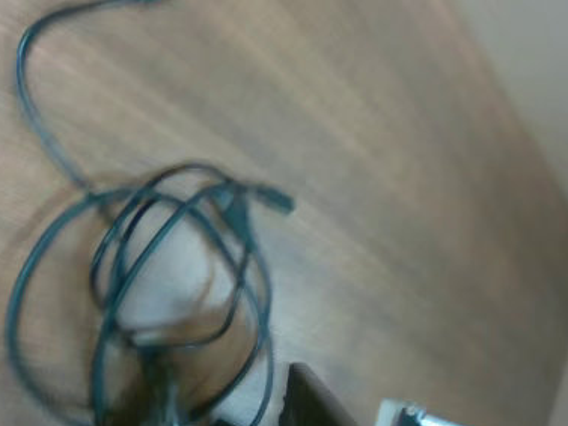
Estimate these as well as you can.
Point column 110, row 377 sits 26 centimetres from the camera.
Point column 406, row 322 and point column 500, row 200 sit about 20 centimetres from each other.
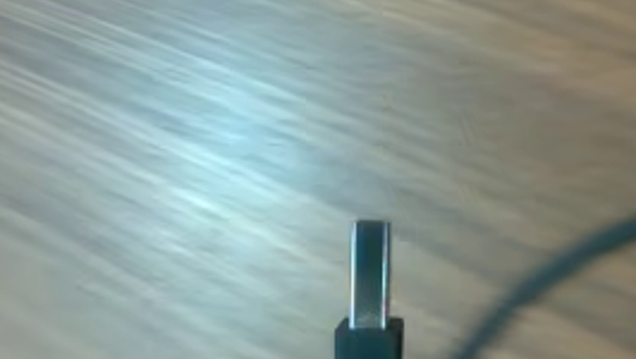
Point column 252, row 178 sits 22 centimetres from the camera.
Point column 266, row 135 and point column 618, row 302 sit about 10 centimetres from each other.
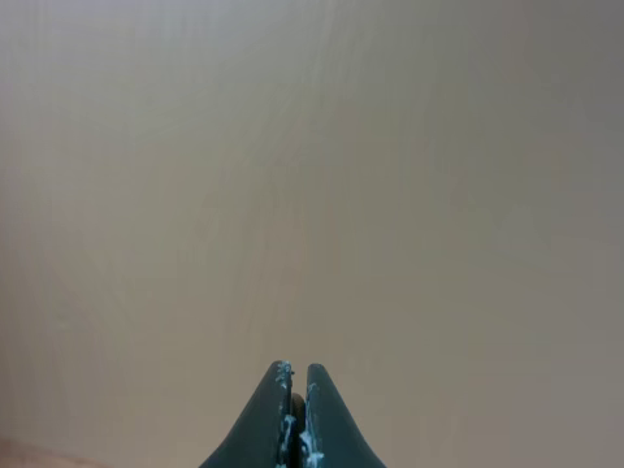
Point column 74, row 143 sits 52 centimetres from the camera.
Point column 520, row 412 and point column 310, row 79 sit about 48 centimetres from each other.
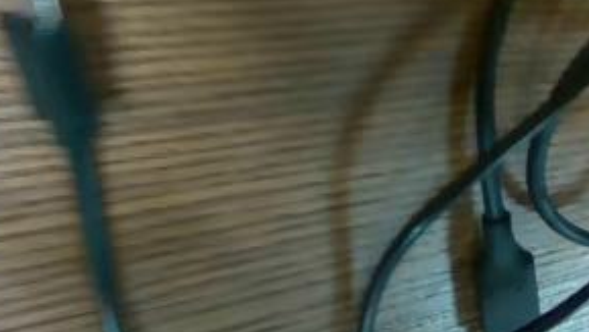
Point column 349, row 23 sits 12 centimetres from the camera.
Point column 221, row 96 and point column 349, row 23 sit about 3 centimetres from each other.
